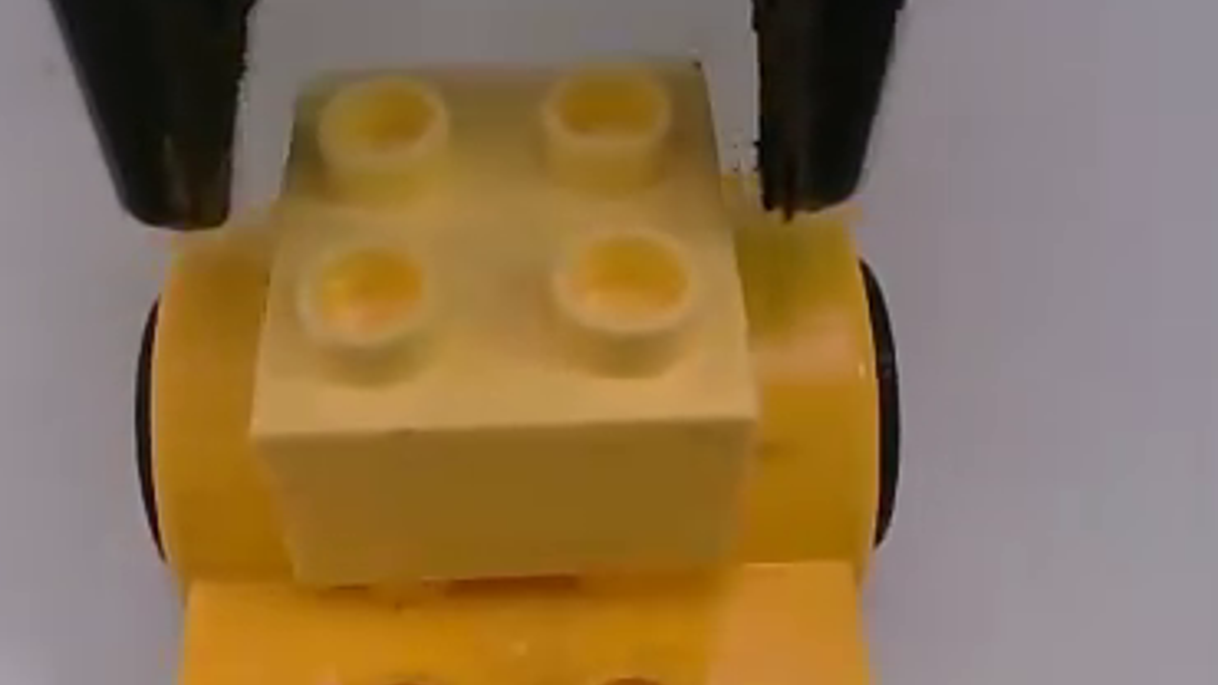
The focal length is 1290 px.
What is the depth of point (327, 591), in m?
0.101
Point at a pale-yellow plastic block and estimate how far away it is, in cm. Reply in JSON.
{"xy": [498, 363], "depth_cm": 8.4}
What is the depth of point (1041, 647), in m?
0.113
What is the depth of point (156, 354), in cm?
10.1
